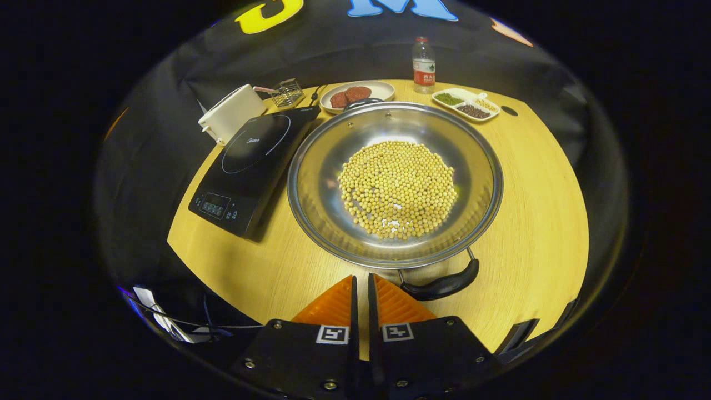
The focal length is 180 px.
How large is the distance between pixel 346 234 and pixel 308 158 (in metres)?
0.128

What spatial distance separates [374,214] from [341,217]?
4.3 centimetres

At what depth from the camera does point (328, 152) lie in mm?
260

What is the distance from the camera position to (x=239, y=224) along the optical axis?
22.7 centimetres

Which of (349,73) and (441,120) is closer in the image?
(441,120)

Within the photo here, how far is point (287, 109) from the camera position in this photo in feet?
1.514

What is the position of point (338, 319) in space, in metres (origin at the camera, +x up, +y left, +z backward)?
(-0.073, 0.010, -0.080)

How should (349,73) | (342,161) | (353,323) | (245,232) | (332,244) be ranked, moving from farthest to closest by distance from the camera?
(349,73) > (342,161) > (245,232) > (332,244) > (353,323)

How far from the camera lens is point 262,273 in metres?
0.234

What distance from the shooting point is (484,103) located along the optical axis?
309 millimetres

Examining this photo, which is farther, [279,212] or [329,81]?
[329,81]

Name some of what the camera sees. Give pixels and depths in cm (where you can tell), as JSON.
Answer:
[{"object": "wide steel pot", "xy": [322, 183], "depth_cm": 24.6}, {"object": "wooden table", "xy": [533, 222]}, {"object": "white toaster", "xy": [230, 111], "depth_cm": 35.2}, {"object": "plastic bottle", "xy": [423, 64]}, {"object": "small wire basket", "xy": [287, 91]}, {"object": "black induction cooktop", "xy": [253, 166], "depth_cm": 27.9}]

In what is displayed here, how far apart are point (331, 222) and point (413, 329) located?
17.0cm

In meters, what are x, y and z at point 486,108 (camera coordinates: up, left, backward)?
(0.286, -0.339, -0.302)

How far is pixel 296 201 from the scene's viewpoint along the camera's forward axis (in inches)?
7.69

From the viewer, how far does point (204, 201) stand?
0.869ft

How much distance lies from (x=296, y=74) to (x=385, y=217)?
0.654 metres

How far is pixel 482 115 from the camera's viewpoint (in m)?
0.288
